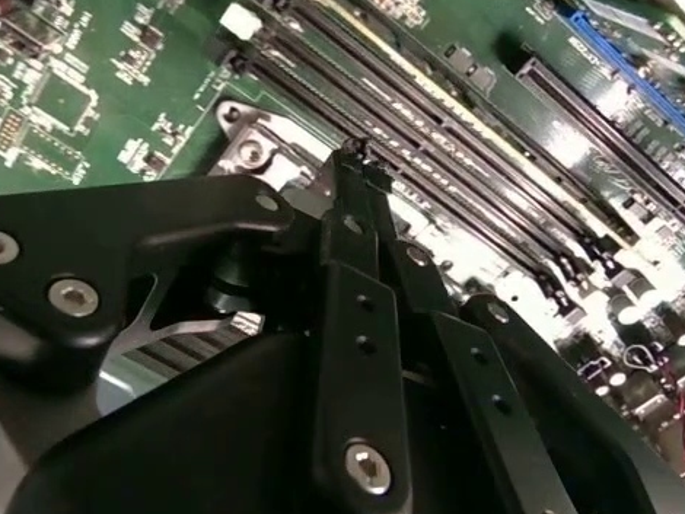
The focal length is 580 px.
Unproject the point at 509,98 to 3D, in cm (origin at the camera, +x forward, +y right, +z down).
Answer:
(18.1, 5.2, -5.0)

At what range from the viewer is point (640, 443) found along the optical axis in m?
0.099

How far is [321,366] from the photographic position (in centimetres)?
7.6

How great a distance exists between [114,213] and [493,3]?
0.129m

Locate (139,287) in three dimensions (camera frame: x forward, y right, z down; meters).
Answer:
(0.093, -0.033, 0.005)

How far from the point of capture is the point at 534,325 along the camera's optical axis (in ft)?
0.764

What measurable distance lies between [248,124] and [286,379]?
0.114 metres

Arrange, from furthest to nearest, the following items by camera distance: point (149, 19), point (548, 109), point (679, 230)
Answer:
point (679, 230)
point (548, 109)
point (149, 19)

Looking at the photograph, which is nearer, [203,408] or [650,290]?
[203,408]

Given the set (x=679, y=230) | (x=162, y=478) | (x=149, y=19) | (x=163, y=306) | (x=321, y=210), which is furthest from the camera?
(x=679, y=230)

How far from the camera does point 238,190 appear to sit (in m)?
0.110

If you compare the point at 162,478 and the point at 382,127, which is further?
the point at 382,127

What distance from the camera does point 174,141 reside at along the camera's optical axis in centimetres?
18.4

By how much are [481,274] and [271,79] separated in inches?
4.18

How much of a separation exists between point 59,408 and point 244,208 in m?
0.049

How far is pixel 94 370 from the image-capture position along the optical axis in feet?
0.238

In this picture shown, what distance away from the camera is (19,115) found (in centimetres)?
17.6

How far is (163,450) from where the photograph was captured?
0.208 feet

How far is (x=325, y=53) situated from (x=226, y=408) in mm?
124

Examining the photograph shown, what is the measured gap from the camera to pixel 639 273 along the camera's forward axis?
22.0cm

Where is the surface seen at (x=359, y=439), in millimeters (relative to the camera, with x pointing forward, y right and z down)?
(68, 2, 21)

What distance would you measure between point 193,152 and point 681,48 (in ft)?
0.449

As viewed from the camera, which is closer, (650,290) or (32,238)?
(32,238)
